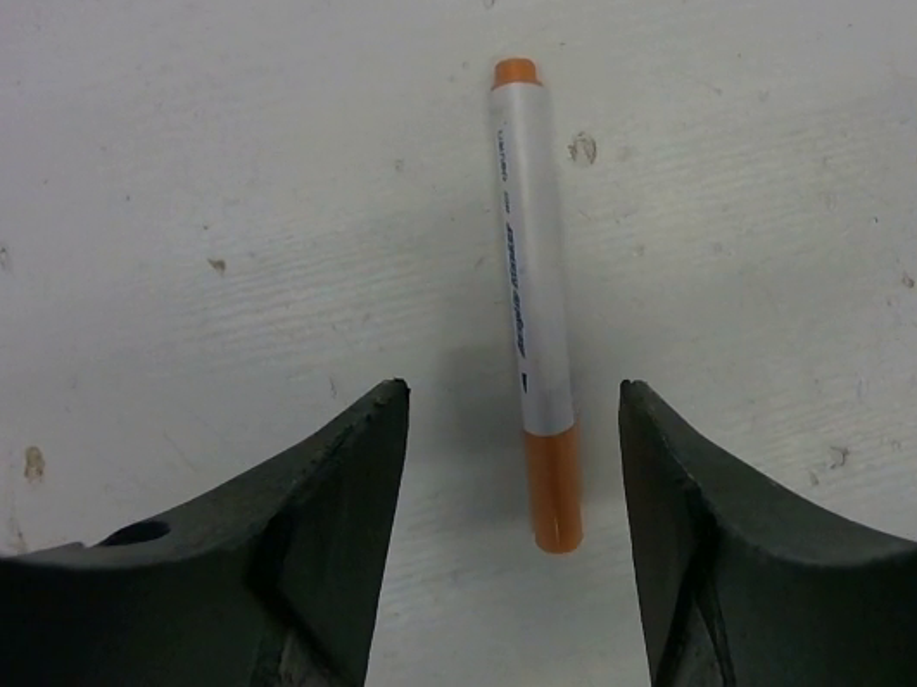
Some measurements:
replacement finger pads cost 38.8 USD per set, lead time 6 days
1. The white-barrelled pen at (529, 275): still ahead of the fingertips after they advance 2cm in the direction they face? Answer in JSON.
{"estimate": true}
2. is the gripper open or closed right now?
The gripper is open.
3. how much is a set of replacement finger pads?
A set costs 38.8 USD.
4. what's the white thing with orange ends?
It's a marker pen.
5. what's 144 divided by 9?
16
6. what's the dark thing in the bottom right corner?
That's one of the gripper's fingers.
